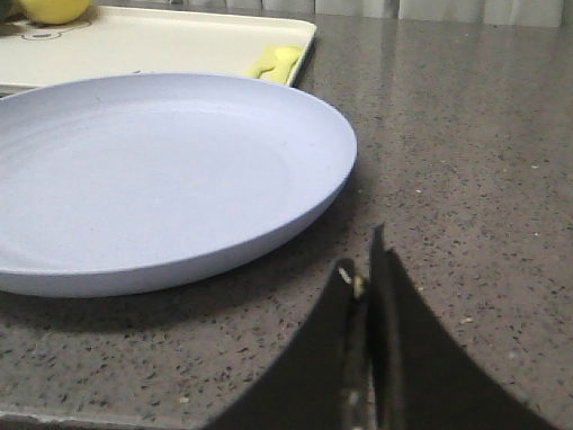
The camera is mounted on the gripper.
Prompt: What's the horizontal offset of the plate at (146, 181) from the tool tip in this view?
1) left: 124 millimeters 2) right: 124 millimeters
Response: 1

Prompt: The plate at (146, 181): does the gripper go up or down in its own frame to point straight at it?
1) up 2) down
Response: 2

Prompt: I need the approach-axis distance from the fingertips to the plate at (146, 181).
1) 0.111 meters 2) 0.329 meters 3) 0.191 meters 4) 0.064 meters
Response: 3

